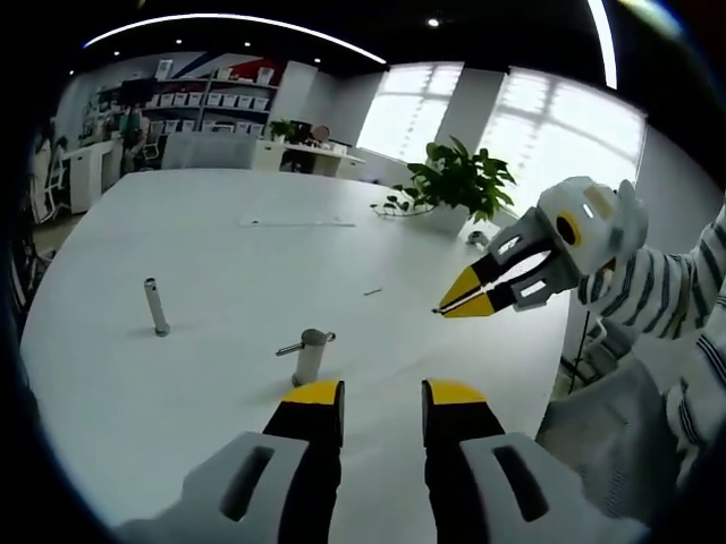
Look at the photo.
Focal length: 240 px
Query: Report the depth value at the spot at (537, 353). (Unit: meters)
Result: 0.374 m.
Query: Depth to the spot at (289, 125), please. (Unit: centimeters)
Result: 257.6 cm.
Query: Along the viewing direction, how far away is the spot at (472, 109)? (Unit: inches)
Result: 85.9 in.
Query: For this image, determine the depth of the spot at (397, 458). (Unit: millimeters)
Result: 162 mm.
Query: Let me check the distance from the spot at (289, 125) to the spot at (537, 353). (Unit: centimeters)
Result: 344.1 cm.
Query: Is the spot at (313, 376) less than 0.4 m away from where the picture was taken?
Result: Yes.
